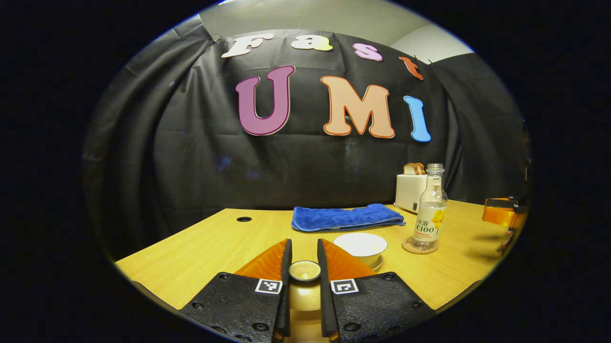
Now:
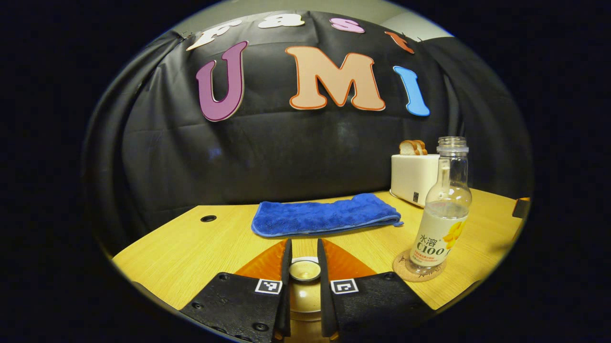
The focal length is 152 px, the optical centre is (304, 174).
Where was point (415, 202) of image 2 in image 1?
[414, 210]
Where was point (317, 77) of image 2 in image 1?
[345, 107]
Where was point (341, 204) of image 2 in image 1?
[358, 210]
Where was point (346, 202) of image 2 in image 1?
[362, 209]
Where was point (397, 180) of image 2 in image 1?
[400, 195]
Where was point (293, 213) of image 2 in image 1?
[324, 215]
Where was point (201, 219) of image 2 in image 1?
[237, 219]
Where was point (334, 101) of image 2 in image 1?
[356, 129]
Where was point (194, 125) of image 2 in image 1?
[233, 135]
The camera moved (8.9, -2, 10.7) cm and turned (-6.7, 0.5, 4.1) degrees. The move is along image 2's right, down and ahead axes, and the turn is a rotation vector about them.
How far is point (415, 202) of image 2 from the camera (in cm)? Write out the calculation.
In image 1: (414, 210)
Lens distortion: too large to triangulate
Depth ~ 33.8 cm
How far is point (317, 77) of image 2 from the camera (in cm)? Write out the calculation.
In image 1: (345, 107)
Lens distortion: too large to triangulate
Depth ~ 37.8 cm
